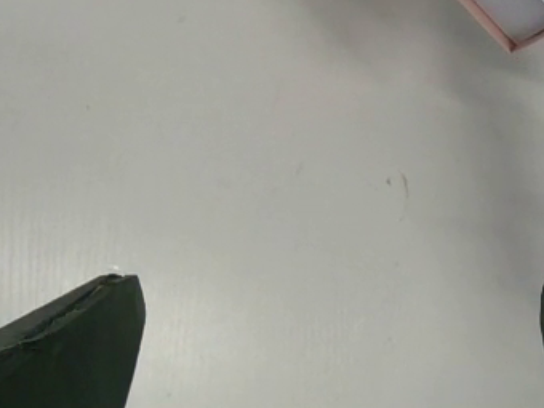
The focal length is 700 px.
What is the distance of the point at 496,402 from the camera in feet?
1.757

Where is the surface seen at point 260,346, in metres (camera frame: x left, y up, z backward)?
(0.008, -0.089, -0.430)

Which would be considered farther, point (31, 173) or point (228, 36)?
point (228, 36)

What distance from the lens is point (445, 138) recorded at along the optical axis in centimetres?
54.1

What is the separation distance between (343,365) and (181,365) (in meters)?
0.118

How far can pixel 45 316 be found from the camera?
0.384 ft

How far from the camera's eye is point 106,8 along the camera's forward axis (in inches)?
15.97

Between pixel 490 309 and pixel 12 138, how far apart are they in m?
0.377

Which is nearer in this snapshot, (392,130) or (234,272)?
(234,272)

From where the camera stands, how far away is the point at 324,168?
0.473 metres

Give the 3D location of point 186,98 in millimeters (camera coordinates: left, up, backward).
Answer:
(53, 64, -425)

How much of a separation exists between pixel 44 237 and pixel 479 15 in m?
0.273

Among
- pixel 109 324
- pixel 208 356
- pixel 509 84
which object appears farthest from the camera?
pixel 509 84

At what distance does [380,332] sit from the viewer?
0.482 m

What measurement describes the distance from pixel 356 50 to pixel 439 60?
0.088 m

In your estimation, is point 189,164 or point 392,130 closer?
point 189,164

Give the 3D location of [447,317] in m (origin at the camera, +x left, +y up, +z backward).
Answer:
(-0.133, -0.088, -0.517)

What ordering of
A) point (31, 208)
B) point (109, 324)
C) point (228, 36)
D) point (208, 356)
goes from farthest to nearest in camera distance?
point (228, 36)
point (208, 356)
point (31, 208)
point (109, 324)

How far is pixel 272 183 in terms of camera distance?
45.0 cm

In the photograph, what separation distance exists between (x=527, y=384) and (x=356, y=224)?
0.722 feet

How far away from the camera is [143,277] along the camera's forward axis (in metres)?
0.396

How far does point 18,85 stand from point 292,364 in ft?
0.754

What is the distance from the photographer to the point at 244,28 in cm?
45.3
